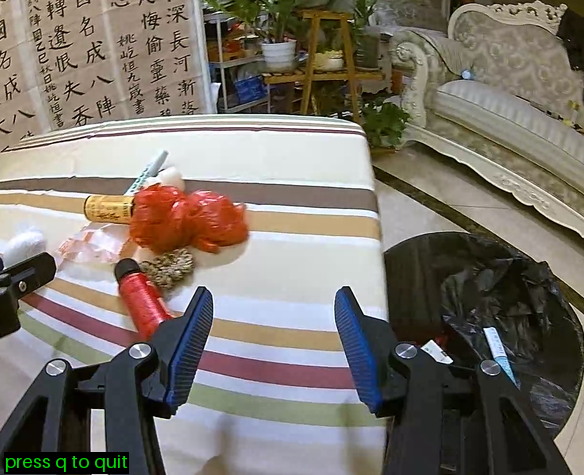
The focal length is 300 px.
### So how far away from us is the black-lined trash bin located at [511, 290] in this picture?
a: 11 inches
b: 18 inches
a

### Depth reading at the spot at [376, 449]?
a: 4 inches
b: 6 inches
a

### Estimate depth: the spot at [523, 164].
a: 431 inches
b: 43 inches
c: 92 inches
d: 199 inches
b

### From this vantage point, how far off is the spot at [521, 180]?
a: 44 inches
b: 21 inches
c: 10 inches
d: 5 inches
a

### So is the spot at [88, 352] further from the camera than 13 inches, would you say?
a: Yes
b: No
b

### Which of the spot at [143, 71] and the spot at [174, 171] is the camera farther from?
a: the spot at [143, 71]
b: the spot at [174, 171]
a

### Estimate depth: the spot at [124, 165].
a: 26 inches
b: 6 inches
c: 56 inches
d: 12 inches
d

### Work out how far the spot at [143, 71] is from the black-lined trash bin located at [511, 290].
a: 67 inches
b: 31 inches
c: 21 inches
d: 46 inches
d

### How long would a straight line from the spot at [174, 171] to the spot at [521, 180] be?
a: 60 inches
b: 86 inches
a

